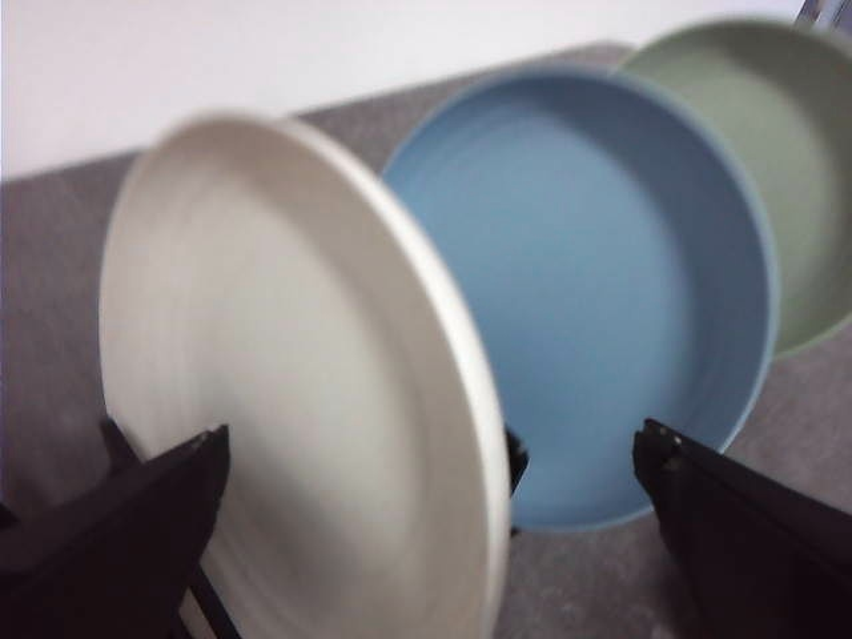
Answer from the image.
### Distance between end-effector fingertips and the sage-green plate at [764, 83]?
Approx. 32.9 centimeters

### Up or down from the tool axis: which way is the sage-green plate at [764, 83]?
Up

